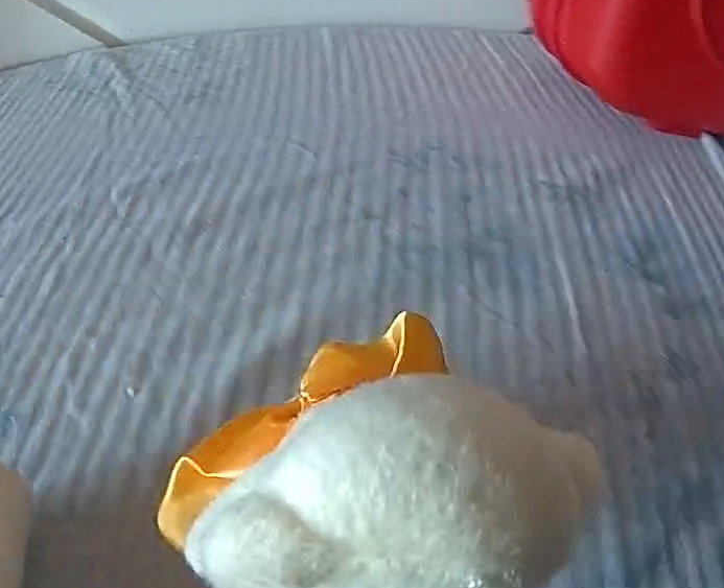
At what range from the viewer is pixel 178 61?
0.405 m

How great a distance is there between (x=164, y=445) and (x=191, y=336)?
1.78 inches

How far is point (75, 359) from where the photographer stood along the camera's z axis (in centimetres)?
21.1

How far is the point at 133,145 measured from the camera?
32.0 centimetres

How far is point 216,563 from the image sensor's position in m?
0.082

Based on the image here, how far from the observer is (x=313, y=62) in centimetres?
39.8

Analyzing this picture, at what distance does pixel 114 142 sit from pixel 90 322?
140mm

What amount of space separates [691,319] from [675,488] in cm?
8.5

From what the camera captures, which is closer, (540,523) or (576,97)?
(540,523)

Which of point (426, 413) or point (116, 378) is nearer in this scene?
point (426, 413)

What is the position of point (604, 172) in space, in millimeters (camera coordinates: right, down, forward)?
(124, -68, 316)

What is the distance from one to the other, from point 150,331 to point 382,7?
0.342 metres

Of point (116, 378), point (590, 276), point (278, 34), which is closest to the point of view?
point (116, 378)

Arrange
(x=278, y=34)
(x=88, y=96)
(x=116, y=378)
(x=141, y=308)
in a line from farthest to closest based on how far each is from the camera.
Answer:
(x=278, y=34), (x=88, y=96), (x=141, y=308), (x=116, y=378)

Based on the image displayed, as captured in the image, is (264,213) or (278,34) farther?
(278,34)

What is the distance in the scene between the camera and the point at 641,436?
19.5cm

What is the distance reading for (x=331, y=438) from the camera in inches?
3.43

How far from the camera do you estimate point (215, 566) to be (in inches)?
3.23

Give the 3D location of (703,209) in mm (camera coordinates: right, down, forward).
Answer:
(176, -52, 302)

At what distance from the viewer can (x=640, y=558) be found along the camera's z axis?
6.40 inches

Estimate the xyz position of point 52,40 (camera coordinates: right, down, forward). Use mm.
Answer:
(-234, -210, 433)

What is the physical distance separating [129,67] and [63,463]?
0.313 m
